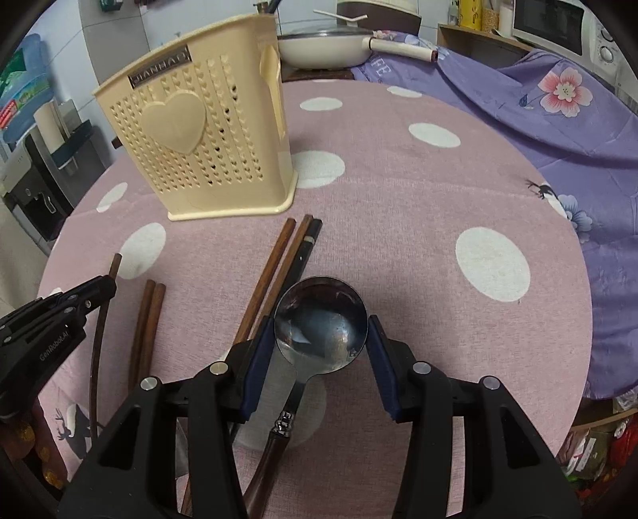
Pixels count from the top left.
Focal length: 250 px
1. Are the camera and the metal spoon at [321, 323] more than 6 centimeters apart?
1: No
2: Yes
2
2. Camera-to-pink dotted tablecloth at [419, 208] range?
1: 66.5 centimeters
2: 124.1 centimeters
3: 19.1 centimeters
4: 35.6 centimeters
3
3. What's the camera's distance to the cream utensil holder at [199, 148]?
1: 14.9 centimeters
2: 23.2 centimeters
1
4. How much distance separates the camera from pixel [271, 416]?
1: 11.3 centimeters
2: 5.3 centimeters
1
